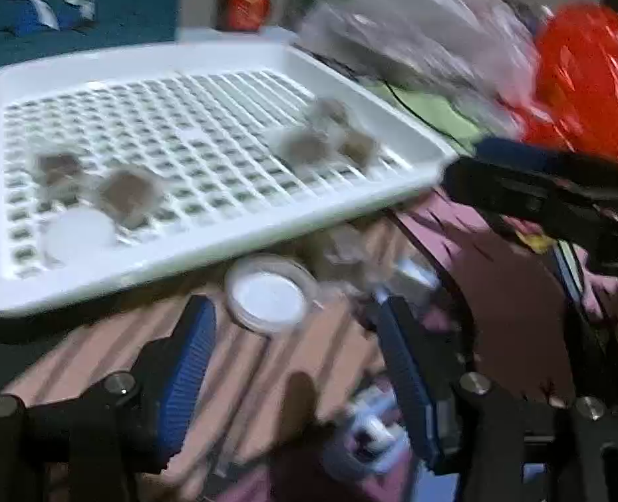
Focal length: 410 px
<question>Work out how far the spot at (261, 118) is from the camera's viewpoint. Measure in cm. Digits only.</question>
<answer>29.5</answer>
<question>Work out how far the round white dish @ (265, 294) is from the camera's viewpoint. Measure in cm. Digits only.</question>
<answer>18.5</answer>
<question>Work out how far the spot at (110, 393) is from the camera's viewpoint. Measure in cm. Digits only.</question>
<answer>7.5</answer>
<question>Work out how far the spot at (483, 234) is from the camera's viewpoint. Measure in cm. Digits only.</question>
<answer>26.2</answer>
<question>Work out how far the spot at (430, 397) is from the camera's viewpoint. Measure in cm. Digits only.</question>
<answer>7.9</answer>
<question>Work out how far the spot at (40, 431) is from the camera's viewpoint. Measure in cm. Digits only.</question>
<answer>6.6</answer>
